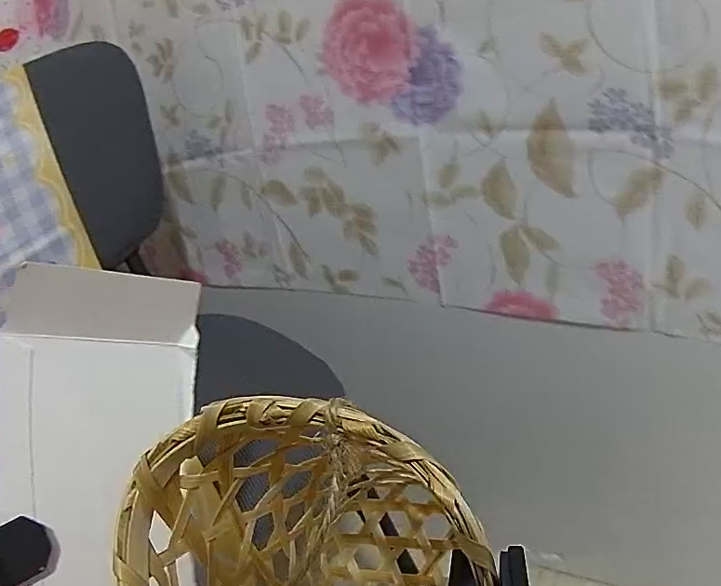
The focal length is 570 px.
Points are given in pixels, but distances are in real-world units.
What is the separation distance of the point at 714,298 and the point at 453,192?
0.857ft

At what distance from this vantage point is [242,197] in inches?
28.11

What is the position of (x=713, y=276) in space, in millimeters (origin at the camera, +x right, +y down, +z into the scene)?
(297, -27, 427)

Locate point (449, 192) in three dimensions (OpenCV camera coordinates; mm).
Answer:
(83, -99, 548)

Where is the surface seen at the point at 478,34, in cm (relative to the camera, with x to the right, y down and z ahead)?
(8.9, -23.0, 46.0)

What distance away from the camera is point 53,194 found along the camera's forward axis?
568 millimetres

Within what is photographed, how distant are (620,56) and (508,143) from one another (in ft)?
0.423

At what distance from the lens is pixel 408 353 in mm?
673

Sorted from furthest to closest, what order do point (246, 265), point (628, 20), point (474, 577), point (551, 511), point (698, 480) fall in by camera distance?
1. point (246, 265)
2. point (551, 511)
3. point (698, 480)
4. point (628, 20)
5. point (474, 577)

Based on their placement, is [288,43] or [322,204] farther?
[322,204]

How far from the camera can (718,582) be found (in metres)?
0.549

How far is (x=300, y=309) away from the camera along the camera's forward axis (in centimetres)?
74.8

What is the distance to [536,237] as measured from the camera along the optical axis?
20.31 inches

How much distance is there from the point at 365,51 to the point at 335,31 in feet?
0.135

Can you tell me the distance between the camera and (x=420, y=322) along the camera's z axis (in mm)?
641

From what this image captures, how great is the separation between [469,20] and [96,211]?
1.389 ft

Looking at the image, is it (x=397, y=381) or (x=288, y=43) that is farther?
(x=397, y=381)

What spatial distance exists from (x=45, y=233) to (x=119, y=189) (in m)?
0.096

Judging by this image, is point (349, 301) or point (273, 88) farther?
point (349, 301)

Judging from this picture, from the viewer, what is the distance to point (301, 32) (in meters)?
0.558

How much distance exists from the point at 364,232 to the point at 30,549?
512mm

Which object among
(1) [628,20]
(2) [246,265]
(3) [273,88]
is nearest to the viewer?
(1) [628,20]

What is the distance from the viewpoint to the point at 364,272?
65.6 centimetres
